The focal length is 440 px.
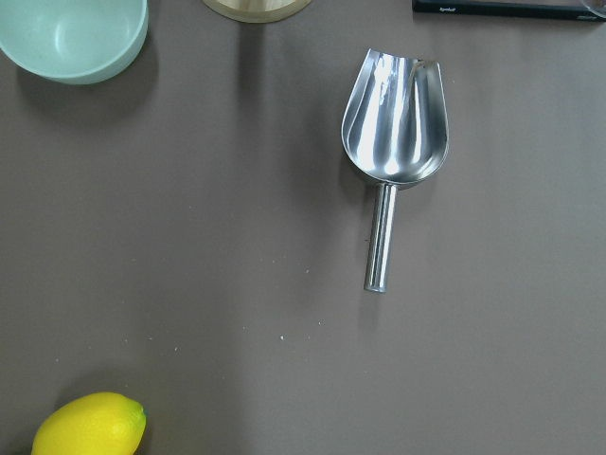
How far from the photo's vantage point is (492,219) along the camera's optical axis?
1.407 feet

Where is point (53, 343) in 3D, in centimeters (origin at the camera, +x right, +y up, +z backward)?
(-22.8, -10.7, -39.7)

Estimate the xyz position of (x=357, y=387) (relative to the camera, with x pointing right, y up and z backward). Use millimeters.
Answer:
(49, -149, -405)

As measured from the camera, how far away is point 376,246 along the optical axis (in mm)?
368

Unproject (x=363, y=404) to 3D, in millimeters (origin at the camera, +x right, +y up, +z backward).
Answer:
(54, -164, -403)

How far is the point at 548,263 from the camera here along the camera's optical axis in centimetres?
42.6

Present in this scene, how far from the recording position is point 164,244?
412mm

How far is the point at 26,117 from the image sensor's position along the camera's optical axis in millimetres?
419

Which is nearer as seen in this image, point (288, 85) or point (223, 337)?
point (223, 337)

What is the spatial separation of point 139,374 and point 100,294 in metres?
0.08

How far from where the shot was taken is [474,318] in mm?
417

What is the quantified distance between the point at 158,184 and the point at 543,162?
380 mm

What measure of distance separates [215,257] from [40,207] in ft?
0.56

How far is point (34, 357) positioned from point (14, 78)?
0.875 feet

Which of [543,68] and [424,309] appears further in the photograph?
[543,68]

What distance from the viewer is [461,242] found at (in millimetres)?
425

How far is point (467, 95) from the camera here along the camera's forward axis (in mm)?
442

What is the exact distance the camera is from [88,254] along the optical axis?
40.7 centimetres

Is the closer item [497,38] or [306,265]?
[306,265]

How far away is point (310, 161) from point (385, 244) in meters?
0.12

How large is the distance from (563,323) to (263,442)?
0.999 feet
